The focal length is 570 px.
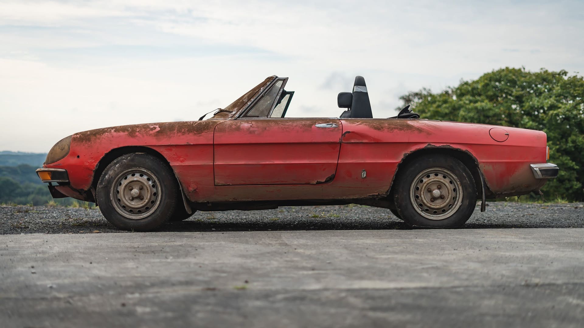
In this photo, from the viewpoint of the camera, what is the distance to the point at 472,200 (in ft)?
18.6

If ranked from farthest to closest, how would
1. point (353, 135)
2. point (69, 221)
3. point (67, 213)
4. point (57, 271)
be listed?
point (67, 213)
point (69, 221)
point (353, 135)
point (57, 271)

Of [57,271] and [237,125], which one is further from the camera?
[237,125]

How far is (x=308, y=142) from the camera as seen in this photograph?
5.54m

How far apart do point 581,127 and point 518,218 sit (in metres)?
24.6

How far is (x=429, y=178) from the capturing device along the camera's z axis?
18.6 ft

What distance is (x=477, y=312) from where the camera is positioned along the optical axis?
2.40m

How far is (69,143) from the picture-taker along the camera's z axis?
5820 millimetres

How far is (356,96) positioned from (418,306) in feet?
12.9

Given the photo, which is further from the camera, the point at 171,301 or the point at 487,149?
the point at 487,149

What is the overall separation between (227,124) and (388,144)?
159 centimetres

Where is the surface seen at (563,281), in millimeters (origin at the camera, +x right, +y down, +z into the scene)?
(1407, 607, 2977)

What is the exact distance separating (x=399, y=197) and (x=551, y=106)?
26.8m

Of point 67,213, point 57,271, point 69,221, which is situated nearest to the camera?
point 57,271

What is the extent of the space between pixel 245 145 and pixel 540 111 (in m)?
28.3

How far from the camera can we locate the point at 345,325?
220 centimetres

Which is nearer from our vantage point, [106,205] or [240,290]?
[240,290]

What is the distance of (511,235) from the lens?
489 cm

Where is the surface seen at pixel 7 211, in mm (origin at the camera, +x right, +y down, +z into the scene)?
(-4424, 736, 8945)

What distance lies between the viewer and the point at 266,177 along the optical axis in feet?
18.2

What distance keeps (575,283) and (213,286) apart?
1.83 meters

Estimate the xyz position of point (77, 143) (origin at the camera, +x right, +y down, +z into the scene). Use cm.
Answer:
(-216, -21, 577)

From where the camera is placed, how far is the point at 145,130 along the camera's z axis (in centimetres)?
570
